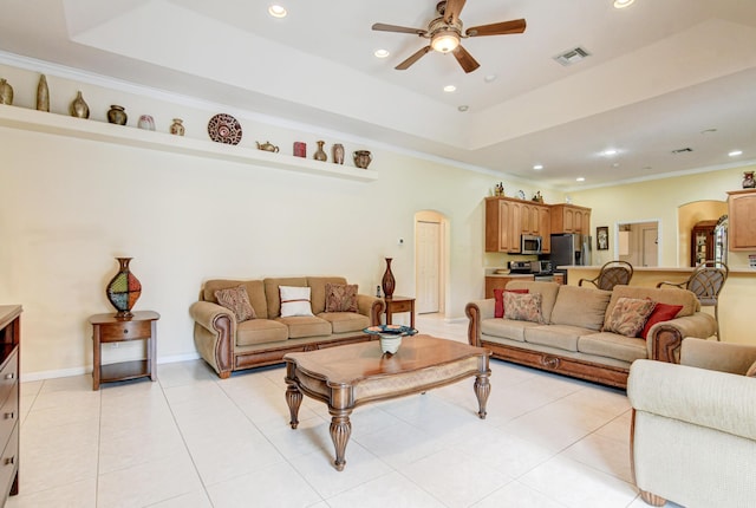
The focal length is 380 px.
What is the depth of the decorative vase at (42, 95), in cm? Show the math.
Edges: (43, 74), (42, 111)
Physical size ≈ 35.4 cm
Apparent size = √((43 - 42)² + (111 - 74)²) = 37 px
Distance = focal length × physical size / apparent size = 380 × 35.4 / 37 = 363.6 cm
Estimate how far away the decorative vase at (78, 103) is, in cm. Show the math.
Edges: (79, 90), (79, 118)
Physical size ≈ 27.0 cm
Apparent size = 118 - 90 = 28 px
Distance = focal length × physical size / apparent size = 380 × 27.0 / 28 = 366.4 cm
